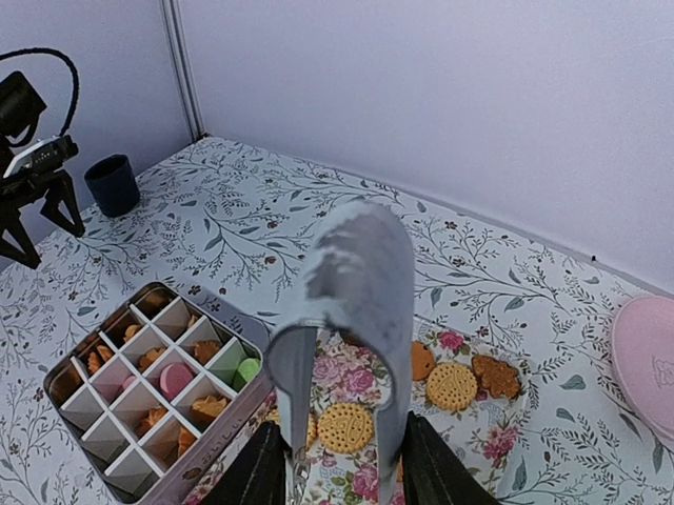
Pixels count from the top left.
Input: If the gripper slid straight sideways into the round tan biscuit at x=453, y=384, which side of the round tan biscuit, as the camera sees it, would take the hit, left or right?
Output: left
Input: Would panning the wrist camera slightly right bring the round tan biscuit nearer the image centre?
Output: yes
